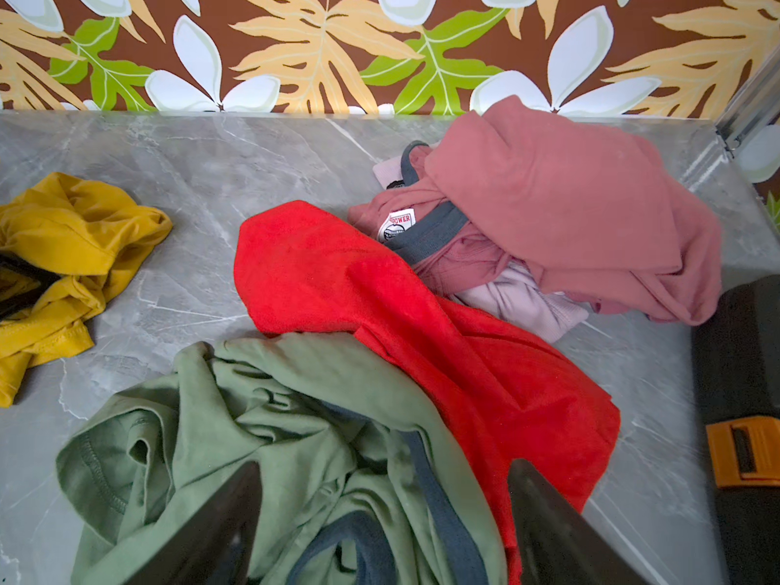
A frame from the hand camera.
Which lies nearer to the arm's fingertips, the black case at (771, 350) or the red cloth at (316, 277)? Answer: red cloth
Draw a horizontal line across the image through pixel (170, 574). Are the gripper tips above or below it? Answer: above
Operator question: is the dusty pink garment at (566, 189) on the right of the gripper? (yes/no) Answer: yes
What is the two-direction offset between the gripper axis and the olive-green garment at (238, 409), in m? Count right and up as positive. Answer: (-0.094, -0.078)
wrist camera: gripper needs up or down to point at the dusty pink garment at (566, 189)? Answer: up
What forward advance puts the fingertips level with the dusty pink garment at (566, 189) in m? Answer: 0.216
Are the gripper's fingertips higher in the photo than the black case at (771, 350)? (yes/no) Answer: no
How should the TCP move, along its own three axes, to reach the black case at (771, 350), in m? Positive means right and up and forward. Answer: (0.250, -0.038, 0.107)
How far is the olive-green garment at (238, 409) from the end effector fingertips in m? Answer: 0.160
